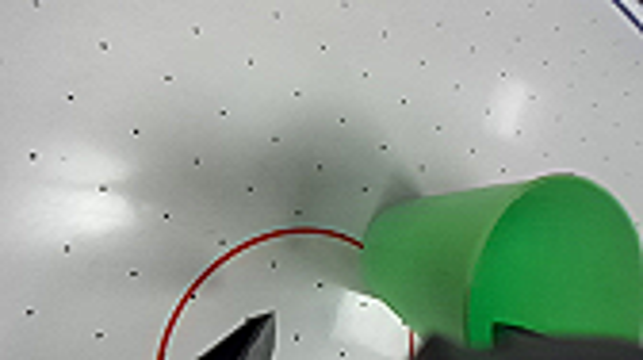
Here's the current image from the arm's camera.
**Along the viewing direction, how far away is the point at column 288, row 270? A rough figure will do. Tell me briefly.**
The distance between the lens and the point at column 288, row 270 is 7 inches.

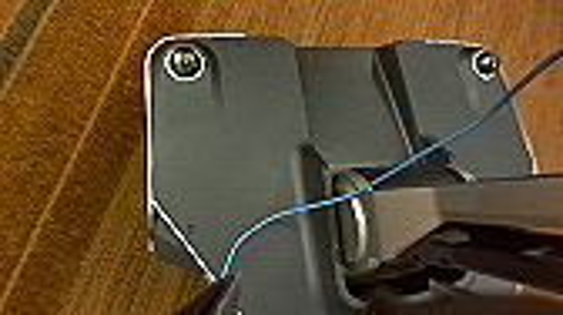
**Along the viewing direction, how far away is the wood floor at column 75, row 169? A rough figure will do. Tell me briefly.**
The distance between the lens and the wood floor at column 75, row 169 is 25 inches.

